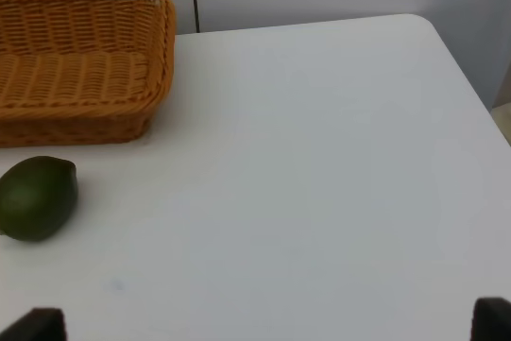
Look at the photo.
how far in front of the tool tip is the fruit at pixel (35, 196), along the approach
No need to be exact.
approx. 31 centimeters
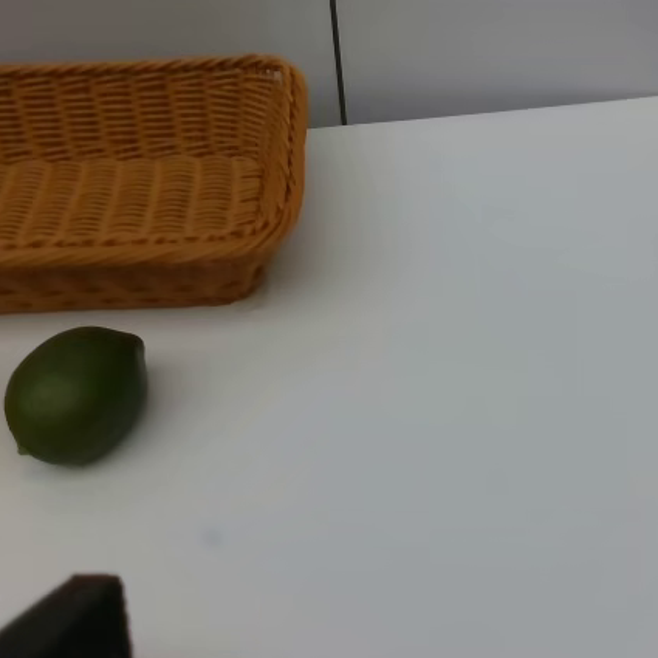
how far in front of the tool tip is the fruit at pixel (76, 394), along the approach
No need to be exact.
approx. 31 centimeters
